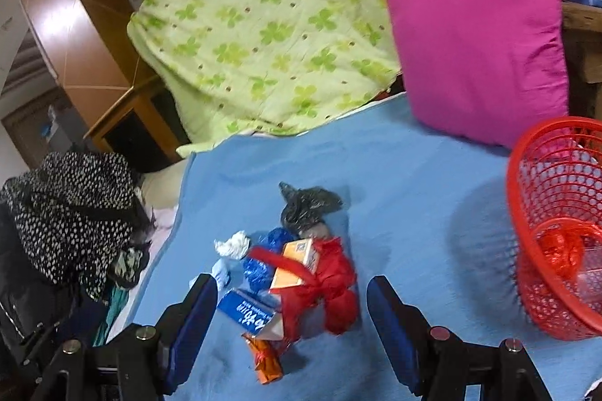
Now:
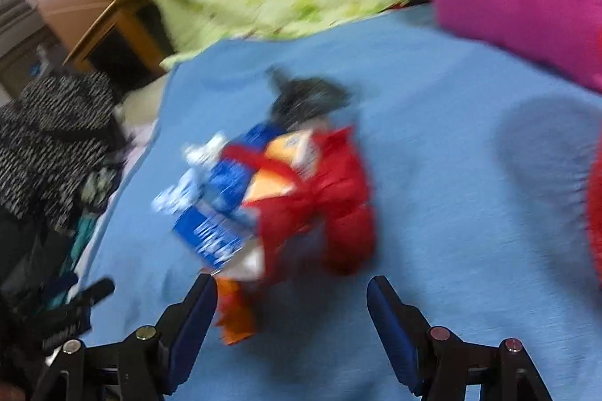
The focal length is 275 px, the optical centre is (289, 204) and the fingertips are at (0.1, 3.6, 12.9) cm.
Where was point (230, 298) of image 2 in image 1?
[262, 353]
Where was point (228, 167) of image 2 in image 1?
[255, 264]
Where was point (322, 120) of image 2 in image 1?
[322, 223]
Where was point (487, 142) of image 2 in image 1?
[439, 233]
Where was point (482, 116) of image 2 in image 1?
[439, 210]
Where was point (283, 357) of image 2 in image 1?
[299, 390]
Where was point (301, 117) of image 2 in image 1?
[307, 223]
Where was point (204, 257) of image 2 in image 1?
[246, 325]
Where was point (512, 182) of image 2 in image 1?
[455, 260]
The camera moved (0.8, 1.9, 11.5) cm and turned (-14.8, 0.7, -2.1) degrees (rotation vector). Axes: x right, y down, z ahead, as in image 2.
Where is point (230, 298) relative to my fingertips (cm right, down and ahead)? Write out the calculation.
Same point in image 1: (262, 353)
Lens distortion: large, but it has little effect on this depth
Without the rotation = (262, 353) rotated by (14.8, -0.7, 2.1) degrees = (258, 270)
Parallax in x = 258 - 230 = 28 px
Pixels from centre = 258 - 289 = -31 px
Depth = (focal length * move right - pixels from centre * move ahead) / parallax = (275 * 0.8 - (-31) * 11.5) / 28 = (220 - (-356.5)) / 28 = 576.5 / 28 = 20.6 cm
Right of the camera ~ -4.7 cm
Down from the camera ~ 7.4 cm
Offset = (right, down, depth) - fingertips = (-4.7, 7.4, 20.6) - (0.1, 3.6, 12.9) = (-4.8, 3.8, 7.7) cm
Between the fingers? no
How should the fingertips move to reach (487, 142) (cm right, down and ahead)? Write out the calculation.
Same point in image 1: (439, 233)
Lens distortion: too large to triangulate
Depth ~ 20.3 cm
Right of the camera ~ 18.6 cm
Down from the camera ~ -5.8 cm
Offset = (right, down, depth) - fingertips = (18.6, -5.8, 20.3) - (0.1, 3.6, 12.9) = (18.5, -9.4, 7.4) cm
Between the fingers? no
